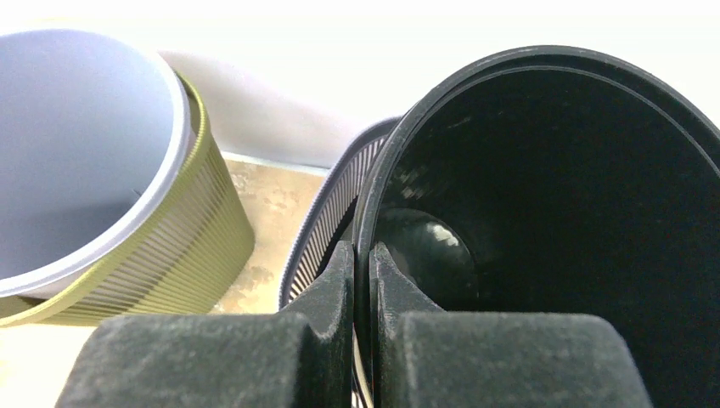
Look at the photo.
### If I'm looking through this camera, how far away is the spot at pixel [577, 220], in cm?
21.9

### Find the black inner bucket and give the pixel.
[577, 212]

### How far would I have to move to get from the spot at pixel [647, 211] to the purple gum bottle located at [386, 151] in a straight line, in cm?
not in the image

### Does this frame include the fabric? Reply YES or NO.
NO

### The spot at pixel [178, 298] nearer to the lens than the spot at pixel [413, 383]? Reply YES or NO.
NO

